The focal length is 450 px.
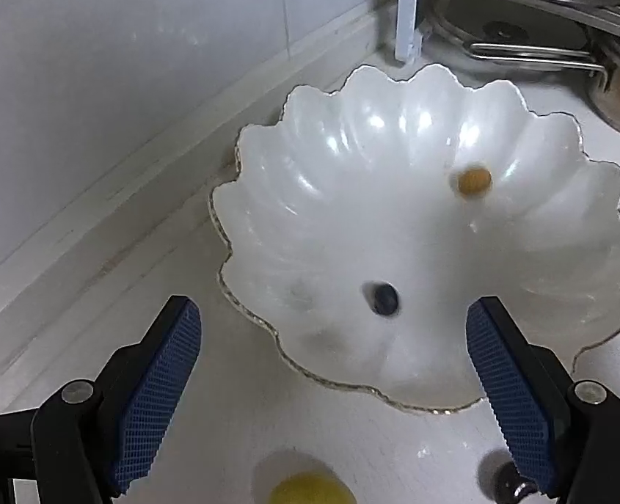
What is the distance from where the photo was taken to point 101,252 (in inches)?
12.56

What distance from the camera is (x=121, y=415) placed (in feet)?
0.23

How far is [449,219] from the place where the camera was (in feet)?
1.08

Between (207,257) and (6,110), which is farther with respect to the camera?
(207,257)

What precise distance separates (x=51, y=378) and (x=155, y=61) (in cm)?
24.0

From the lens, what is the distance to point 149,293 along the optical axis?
0.32 meters

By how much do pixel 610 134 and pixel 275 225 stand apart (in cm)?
35.9

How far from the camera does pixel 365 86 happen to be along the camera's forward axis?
34.7 centimetres

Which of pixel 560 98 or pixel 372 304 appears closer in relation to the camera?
pixel 372 304

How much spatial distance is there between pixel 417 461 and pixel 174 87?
1.003ft

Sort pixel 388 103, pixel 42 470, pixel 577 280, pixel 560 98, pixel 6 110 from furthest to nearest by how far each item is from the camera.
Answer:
pixel 560 98
pixel 388 103
pixel 577 280
pixel 6 110
pixel 42 470

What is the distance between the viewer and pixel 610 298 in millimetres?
228

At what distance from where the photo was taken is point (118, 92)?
0.908 feet

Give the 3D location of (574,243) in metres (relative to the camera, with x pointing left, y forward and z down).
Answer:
(-0.190, 0.285, 0.000)

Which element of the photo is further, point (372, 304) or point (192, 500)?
point (372, 304)

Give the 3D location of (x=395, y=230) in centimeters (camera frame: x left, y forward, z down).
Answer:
(-6.3, 32.8, -1.5)

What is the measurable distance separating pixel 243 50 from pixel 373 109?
12.2 centimetres

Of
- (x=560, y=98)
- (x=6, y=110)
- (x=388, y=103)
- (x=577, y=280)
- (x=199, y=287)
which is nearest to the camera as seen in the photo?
(x=6, y=110)

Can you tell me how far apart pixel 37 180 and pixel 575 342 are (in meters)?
0.35

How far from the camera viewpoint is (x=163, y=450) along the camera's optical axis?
0.825 ft

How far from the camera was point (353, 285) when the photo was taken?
302mm

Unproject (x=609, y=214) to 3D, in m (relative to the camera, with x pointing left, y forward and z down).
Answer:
(-0.208, 0.264, -0.019)

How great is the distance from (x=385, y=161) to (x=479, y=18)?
278mm
